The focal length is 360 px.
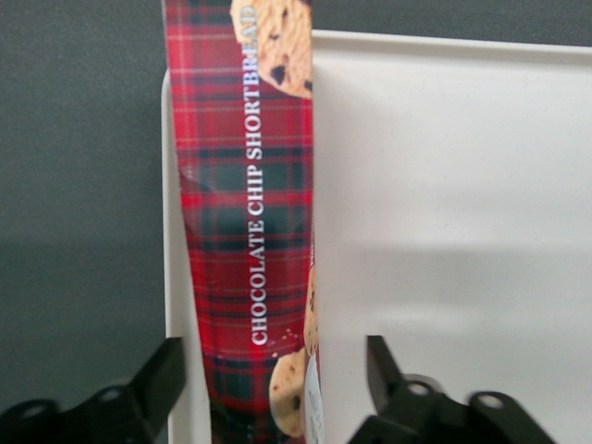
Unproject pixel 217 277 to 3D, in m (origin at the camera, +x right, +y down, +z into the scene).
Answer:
(-0.022, 0.014, 0.100)

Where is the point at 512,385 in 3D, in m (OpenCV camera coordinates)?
(0.129, 0.095, 0.214)

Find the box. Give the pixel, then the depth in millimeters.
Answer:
[245, 204], 97 millimeters

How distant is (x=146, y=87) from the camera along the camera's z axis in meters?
0.176

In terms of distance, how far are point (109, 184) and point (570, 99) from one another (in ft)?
0.802

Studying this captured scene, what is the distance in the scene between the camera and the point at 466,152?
0.621ft

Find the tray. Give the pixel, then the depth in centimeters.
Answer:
[444, 185], 19.2 centimeters

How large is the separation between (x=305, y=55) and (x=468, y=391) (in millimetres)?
211

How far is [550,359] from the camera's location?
0.696 feet

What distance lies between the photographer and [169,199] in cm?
18.7

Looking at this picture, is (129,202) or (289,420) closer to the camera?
(289,420)

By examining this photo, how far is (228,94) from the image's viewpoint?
0.308 ft

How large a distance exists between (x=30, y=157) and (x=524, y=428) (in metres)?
0.228

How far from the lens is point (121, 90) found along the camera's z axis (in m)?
0.176

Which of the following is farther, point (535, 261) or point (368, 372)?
point (535, 261)

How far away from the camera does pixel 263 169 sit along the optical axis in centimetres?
9.7

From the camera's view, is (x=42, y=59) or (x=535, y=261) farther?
(x=535, y=261)

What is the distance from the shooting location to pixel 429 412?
0.318 feet

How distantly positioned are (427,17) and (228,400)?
19.2 centimetres
